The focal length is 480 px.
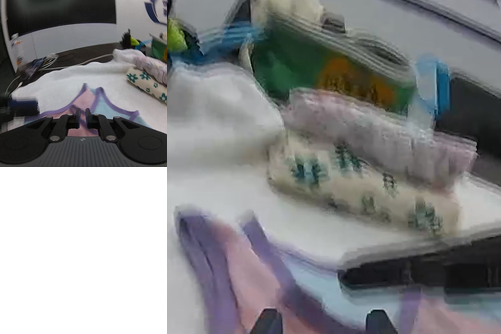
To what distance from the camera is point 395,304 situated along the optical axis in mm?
305

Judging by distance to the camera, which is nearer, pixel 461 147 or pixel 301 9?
pixel 461 147

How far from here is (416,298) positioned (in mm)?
321

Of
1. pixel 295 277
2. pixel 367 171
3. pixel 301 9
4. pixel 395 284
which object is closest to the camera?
pixel 395 284

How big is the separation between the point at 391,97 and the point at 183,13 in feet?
7.25

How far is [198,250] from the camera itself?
0.892 feet

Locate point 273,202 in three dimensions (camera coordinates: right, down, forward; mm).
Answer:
(-51, 30, 402)

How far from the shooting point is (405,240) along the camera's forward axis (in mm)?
426

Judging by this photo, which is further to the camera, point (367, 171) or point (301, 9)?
point (301, 9)

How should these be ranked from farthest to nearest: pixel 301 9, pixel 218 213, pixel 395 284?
1. pixel 301 9
2. pixel 218 213
3. pixel 395 284

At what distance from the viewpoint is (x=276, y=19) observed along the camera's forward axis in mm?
776

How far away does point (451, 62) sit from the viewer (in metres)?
2.69

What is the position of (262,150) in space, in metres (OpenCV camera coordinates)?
(-0.073, -0.017, 0.482)

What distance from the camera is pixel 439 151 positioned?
1.456ft

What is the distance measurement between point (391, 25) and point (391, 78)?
200.7cm

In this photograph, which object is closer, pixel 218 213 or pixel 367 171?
pixel 218 213

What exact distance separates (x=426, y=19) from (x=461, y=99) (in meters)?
1.00

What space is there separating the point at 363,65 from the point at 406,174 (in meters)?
0.36

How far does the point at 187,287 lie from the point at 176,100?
0.28 metres

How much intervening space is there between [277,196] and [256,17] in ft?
5.34

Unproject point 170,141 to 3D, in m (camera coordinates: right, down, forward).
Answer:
(-0.138, -0.023, 0.387)

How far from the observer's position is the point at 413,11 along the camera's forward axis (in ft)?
8.57

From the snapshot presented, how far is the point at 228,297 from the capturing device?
24.3 centimetres
